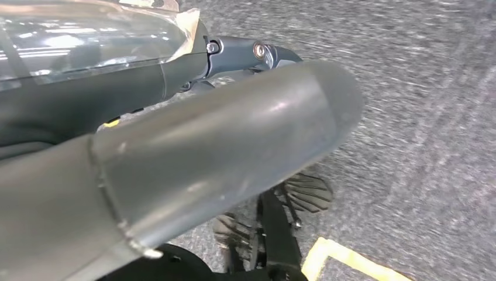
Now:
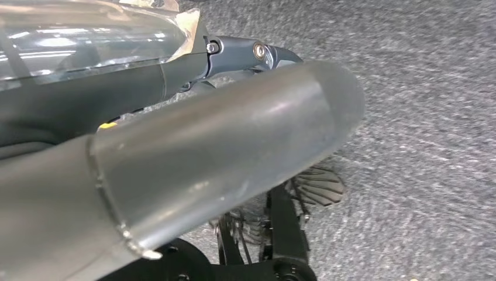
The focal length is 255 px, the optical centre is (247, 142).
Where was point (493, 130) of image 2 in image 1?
out of view
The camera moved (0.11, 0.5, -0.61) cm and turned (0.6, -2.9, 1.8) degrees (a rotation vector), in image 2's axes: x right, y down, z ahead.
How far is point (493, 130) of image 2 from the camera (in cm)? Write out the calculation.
In image 1: out of view, so can't triangulate
Depth by eye ≈ 18.4 cm
